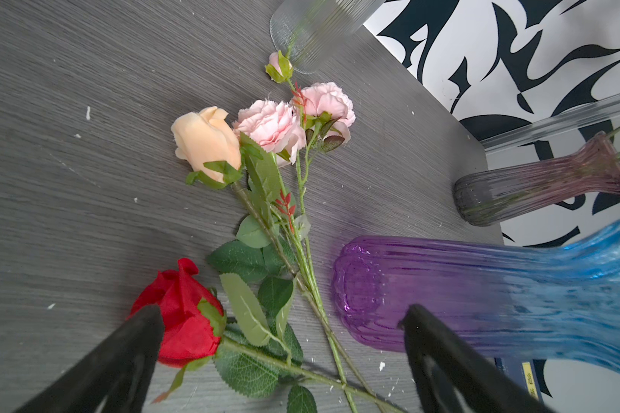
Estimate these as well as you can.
What's the approach-axis offset to the red rose from the fingertips? Answer in a sentence.
In the pointing direction, the distance still to close between the jaws and the red rose is 30 millimetres.
Horizontal and vertical move so the jaws point at the red rose? Answer in a sentence.
The planar move that aligns the end effector with the red rose is 50 millimetres left and 59 millimetres down.
Which direction, left or right, aligns the end effector with the stem at (233,345)? Answer in a sentence.
The stem at (233,345) lies to the gripper's left.
